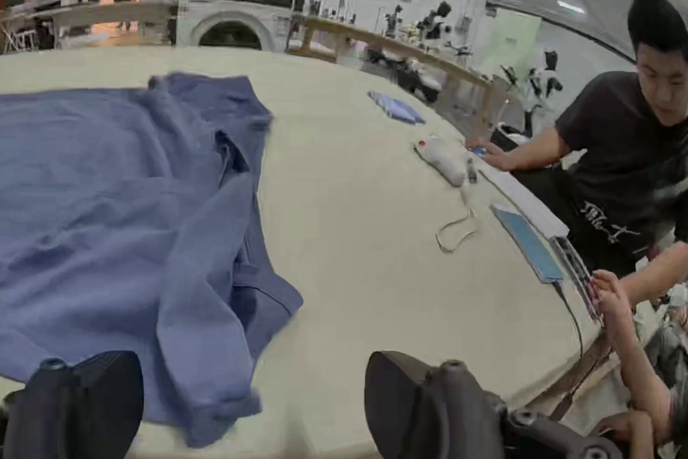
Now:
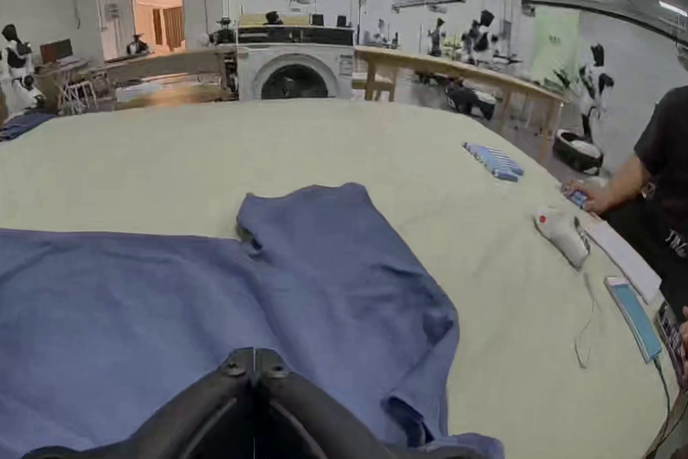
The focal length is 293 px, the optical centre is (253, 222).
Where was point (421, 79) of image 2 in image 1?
[371, 58]
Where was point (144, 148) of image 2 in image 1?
[70, 73]
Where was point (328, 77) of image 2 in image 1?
[263, 36]
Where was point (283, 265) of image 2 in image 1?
[147, 132]
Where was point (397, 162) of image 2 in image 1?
[291, 92]
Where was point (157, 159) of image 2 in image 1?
[79, 79]
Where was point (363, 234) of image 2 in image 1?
[226, 121]
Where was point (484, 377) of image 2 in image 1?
[312, 225]
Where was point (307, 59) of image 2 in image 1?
[247, 17]
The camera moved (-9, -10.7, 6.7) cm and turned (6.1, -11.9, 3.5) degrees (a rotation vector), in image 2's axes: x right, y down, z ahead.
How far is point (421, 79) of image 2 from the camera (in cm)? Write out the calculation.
In image 1: (371, 58)
Lens distortion: too large to triangulate
Estimated depth ≈ 506.1 cm
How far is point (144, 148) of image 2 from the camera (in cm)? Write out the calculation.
In image 1: (70, 73)
Lens distortion: too large to triangulate
Estimated depth ≈ 60.7 cm
